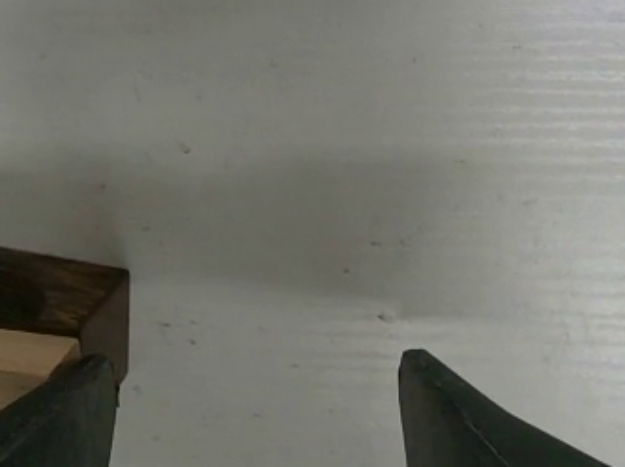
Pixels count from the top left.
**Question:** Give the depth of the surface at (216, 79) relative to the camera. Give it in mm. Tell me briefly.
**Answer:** Measured from the camera, the surface at (216, 79) is 149 millimetres away.

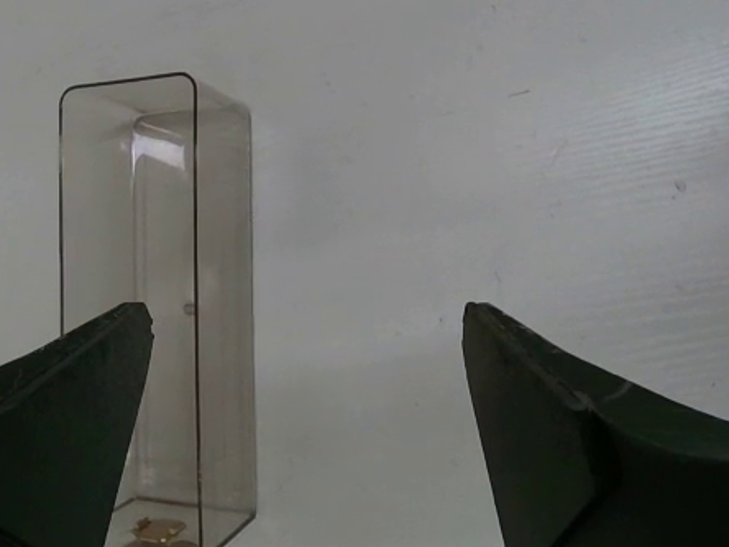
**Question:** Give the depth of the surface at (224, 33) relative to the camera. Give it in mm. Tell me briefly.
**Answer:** Measured from the camera, the surface at (224, 33) is 345 millimetres away.

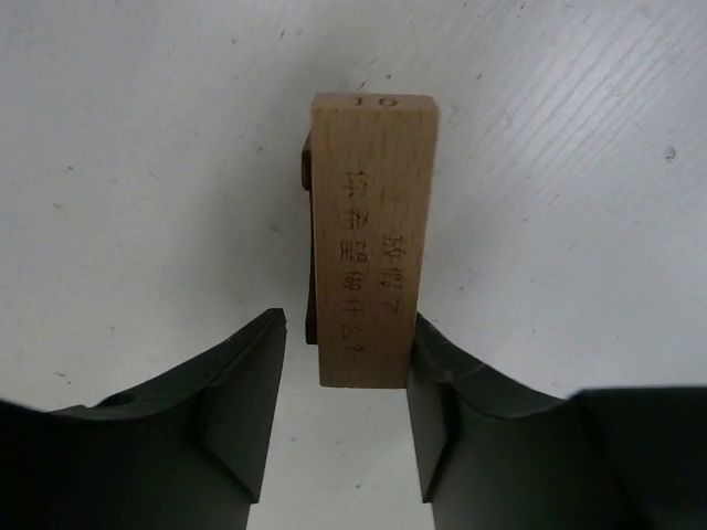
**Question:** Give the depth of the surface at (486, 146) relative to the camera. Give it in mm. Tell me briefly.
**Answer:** Measured from the camera, the surface at (486, 146) is 126 millimetres away.

